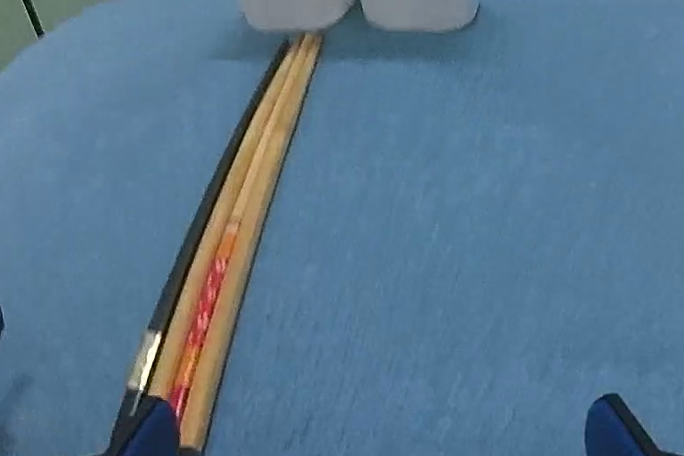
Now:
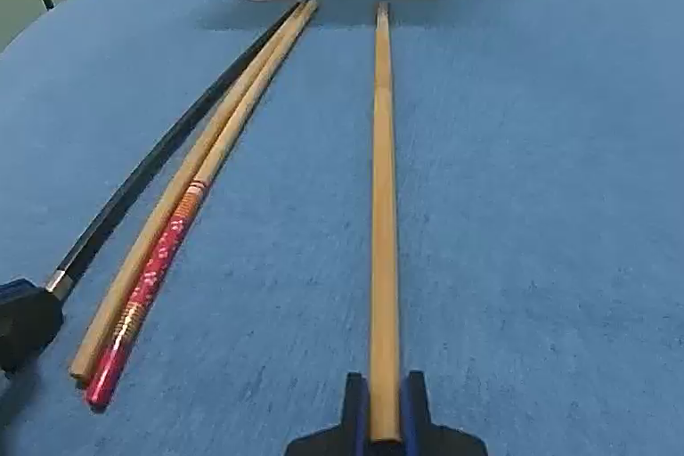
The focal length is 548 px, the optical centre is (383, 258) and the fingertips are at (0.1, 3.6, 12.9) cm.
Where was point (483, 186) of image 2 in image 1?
[511, 226]
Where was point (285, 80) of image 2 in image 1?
[307, 117]
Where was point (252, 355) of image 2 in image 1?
[300, 399]
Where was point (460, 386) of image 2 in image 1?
[506, 427]
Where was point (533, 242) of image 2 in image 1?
[564, 281]
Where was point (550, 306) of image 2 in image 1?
[584, 344]
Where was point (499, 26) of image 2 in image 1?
[512, 62]
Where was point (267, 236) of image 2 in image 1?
[305, 278]
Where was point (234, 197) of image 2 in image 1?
[269, 238]
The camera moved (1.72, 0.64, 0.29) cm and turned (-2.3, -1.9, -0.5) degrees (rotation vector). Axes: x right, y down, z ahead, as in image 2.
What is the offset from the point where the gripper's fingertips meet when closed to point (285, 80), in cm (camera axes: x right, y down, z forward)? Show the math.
In image 1: (307, 117)
Lens distortion: too large to triangulate
Depth by eye ≈ 23.3 cm
Right of the camera ≈ -4.4 cm
Down from the camera ≈ -7.9 cm
Offset = (right, down, depth) - fingertips = (-4.4, -7.9, 23.3) - (0.1, 3.6, 12.9) = (-4.5, -11.5, 10.4) cm
Is that point where the fingertips would close? no
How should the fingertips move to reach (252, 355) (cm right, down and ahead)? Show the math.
In image 1: (300, 399)
Lens distortion: small
Corrected for the turn = (300, 399) rotated by (2.3, 1.9, 0.5) degrees = (318, 375)
Shift in x = 318 - 252 = 66 px
Pixels from centre = 318 - 383 = -65 px
Depth = (focal length · move right - pixels from centre · move ahead) / shift = (548 · 1.72 - (-65) · 0.29) / 66 = (942.56 - (-18.85)) / 66 = 961.41 / 66 = 14.6 cm
Right of the camera ≈ -3.6 cm
Down from the camera ≈ 2.7 cm
Offset = (right, down, depth) - fingertips = (-3.6, 2.7, 14.6) - (0.1, 3.6, 12.9) = (-3.7, -0.9, 1.7) cm
Is that point where the fingertips would close? no
